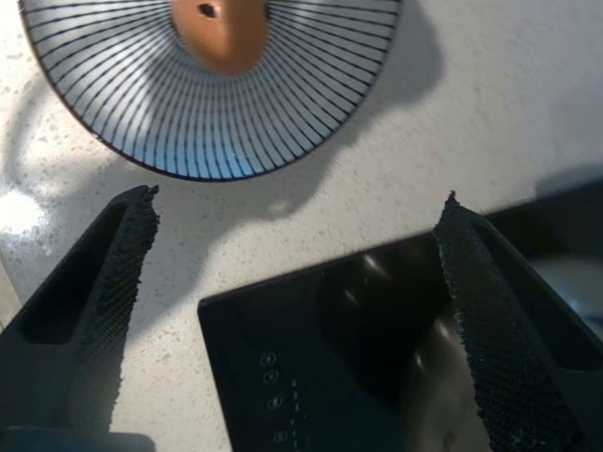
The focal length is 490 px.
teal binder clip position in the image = No teal binder clip in this image.
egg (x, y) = (218, 16)
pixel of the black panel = (309, 369)
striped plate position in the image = (127, 122)
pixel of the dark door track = Can't see any dark door track.
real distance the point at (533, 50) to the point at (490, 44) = 38 mm.
